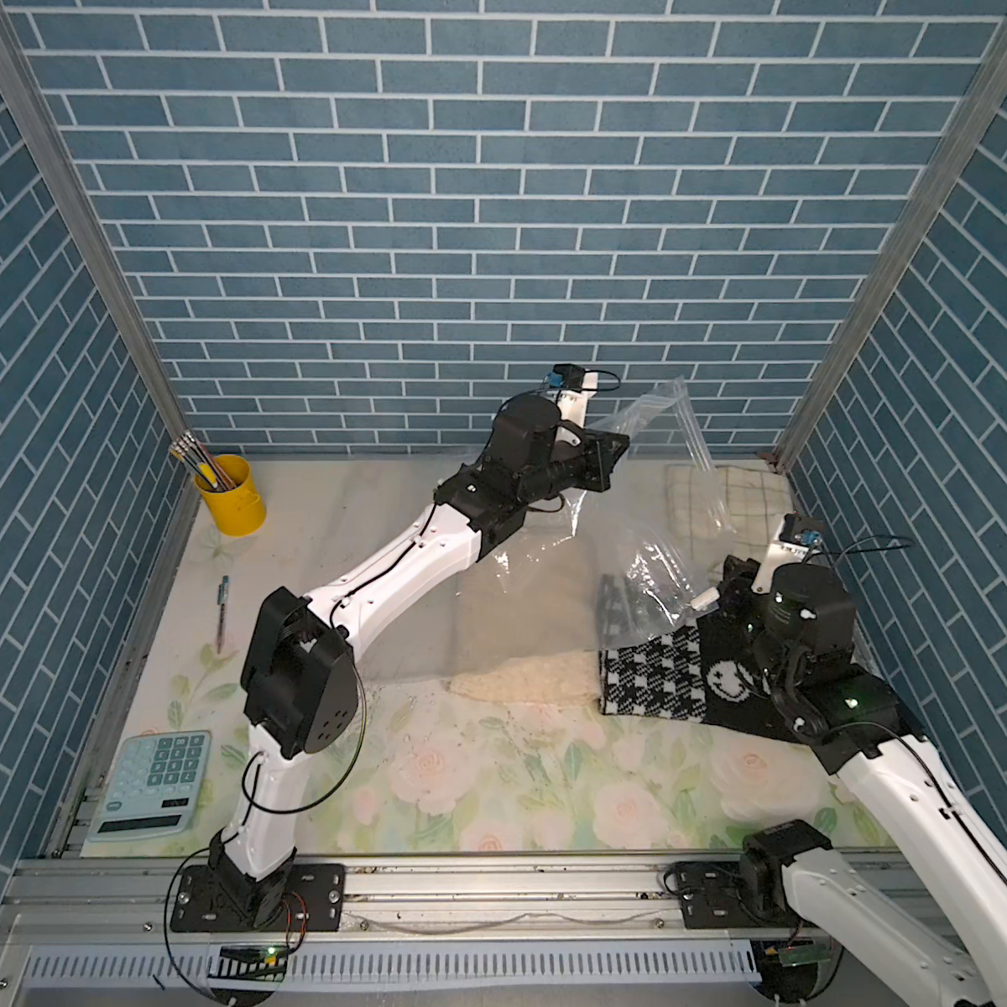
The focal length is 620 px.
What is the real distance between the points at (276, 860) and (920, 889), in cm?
57.4
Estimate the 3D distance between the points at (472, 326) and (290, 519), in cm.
47.5
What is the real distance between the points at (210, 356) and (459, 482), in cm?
67.0
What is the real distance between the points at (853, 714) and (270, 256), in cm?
93.8
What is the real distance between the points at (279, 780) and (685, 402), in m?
0.713
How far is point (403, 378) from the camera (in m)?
1.128
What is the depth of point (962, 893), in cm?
43.8
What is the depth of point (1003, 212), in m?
0.766
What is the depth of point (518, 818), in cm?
81.8
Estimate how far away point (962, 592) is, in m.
0.825
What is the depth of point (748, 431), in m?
1.229
